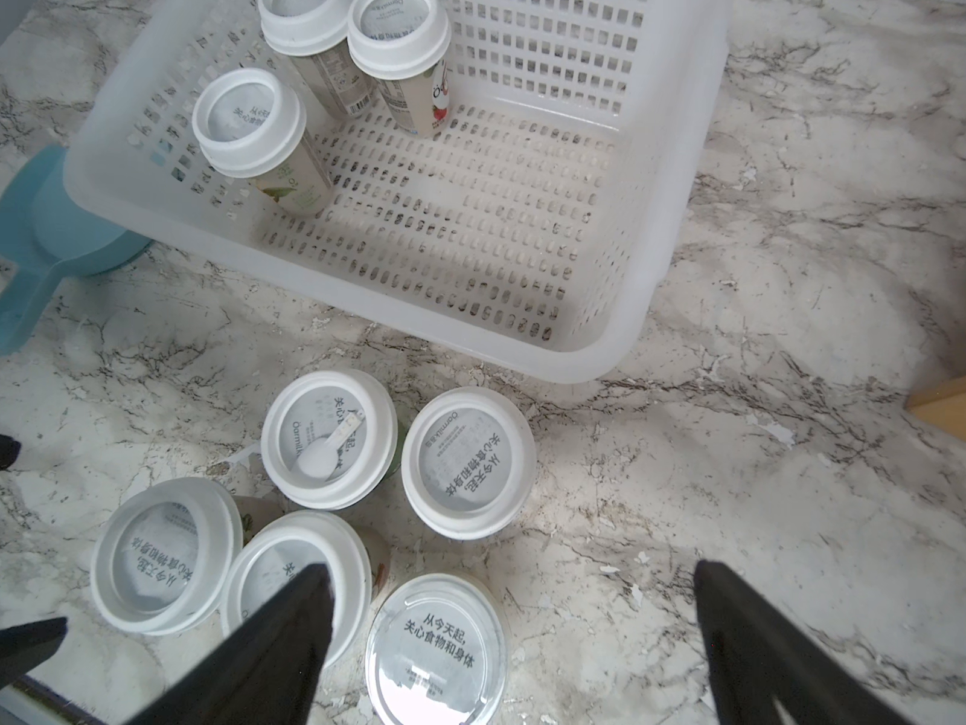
- Relative to my fingertips, how far to the side is the yogurt cup at (249, 124)?
(A) 0.170 meters to the left
(B) 0.170 meters to the right
- A
- how far is the white plastic basket at (494, 237) off the gripper centerline, left or right (m)?
- 0.010 meters to the left
- Ignoring left-right and up-down, how far ahead of the fingers along the tool axis is the yogurt cup at (249, 124)?
(A) 0.238 meters
(B) 0.503 meters
(C) 1.062 meters
- A
- What distance along the pointing axis separates the jaws from the white plastic basket at (494, 237)?
(A) 0.443 meters
(B) 0.262 meters
- B
